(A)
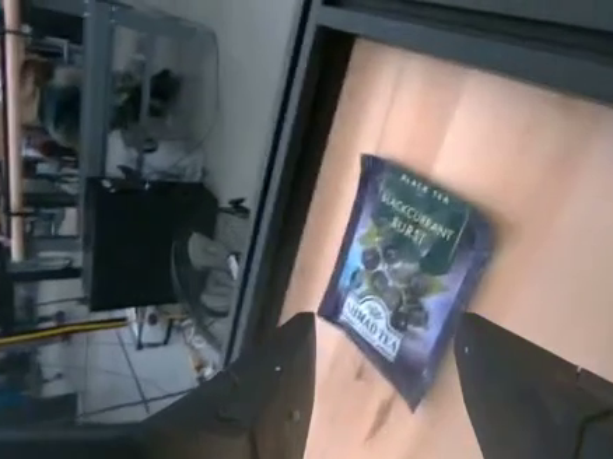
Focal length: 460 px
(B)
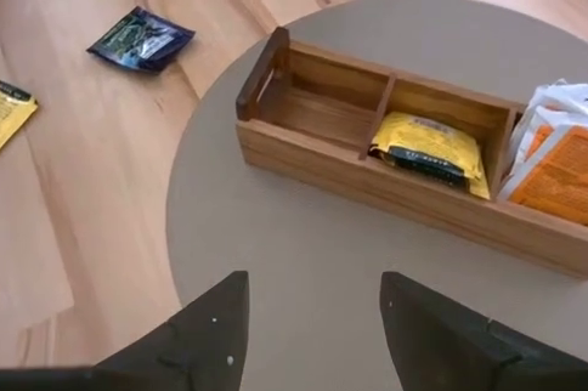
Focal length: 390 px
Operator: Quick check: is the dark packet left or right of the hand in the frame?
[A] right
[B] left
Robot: B
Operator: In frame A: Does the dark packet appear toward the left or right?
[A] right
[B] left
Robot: A
